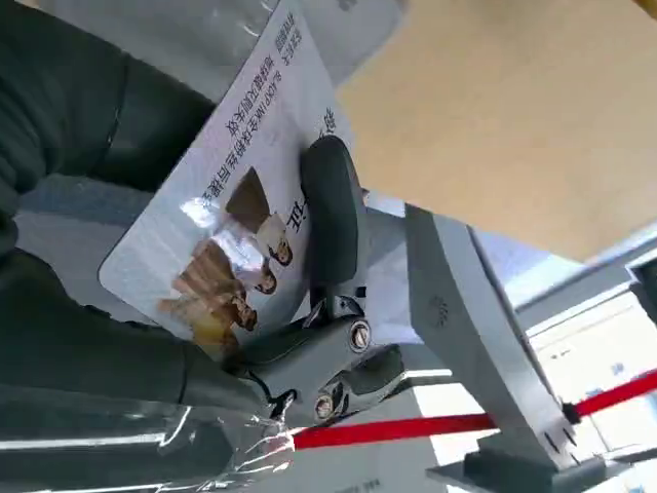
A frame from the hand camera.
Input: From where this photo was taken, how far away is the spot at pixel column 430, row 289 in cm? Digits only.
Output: 134.0
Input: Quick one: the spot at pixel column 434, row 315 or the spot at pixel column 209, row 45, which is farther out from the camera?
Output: spot at pixel column 434, row 315
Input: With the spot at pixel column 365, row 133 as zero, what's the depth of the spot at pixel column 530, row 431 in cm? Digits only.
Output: 79.7
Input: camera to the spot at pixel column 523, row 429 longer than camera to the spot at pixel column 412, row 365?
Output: No.
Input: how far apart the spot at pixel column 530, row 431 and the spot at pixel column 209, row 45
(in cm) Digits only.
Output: 116.2
